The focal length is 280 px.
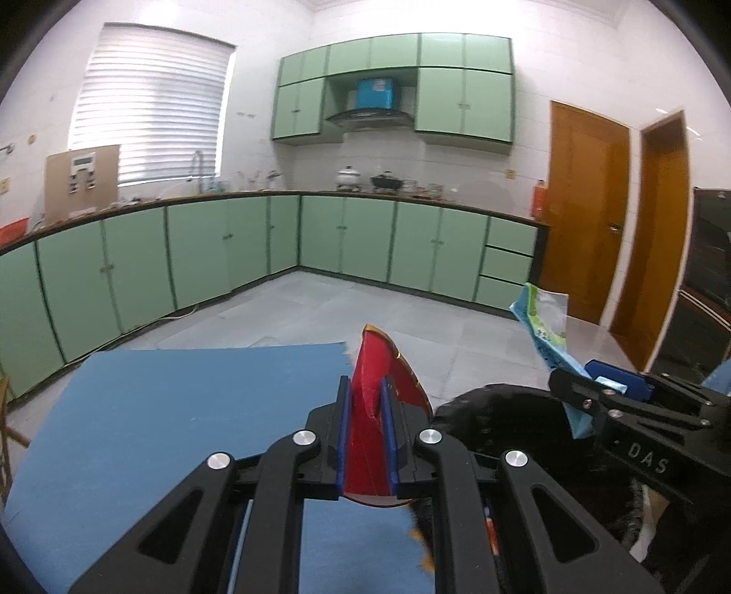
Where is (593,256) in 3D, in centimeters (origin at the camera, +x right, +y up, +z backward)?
(205.7, 49.8, -187.4)

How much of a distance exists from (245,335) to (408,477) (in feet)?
5.16

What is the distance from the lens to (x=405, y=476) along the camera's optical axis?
6.2cm

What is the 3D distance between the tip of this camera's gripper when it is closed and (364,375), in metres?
0.02

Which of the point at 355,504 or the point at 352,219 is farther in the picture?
the point at 352,219

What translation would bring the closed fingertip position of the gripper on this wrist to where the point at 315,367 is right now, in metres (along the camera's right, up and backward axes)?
(-0.082, -0.055, -0.313)

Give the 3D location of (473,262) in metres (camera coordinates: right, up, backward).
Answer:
(0.790, 0.361, -1.931)

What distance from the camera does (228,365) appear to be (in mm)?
419

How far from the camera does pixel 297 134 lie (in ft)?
7.30

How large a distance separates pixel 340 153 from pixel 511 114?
1.72 metres

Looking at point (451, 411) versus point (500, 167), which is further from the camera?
point (500, 167)

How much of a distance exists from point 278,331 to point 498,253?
1.57 m

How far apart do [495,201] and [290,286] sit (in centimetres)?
190.8

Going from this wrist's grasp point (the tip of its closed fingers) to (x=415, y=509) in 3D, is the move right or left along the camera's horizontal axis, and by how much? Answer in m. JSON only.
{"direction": "right", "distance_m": 0.051}

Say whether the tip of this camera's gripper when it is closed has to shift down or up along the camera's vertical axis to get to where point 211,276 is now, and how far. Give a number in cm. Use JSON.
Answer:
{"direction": "up", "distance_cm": 27.5}

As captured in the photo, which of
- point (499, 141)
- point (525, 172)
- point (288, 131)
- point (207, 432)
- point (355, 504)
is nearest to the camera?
point (355, 504)

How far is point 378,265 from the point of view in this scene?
227.0 cm

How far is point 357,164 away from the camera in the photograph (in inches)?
99.04

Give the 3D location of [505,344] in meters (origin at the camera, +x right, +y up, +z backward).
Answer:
(0.869, -0.206, -1.585)

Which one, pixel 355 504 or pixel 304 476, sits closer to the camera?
pixel 304 476

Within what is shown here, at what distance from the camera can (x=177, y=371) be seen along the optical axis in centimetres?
38.3

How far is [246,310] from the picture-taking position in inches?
69.64

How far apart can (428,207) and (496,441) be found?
185.4cm

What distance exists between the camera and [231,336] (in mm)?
1450

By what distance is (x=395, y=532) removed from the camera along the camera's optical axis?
197 mm

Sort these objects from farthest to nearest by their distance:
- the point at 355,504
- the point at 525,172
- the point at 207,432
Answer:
the point at 525,172
the point at 207,432
the point at 355,504

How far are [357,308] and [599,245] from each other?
7.334ft
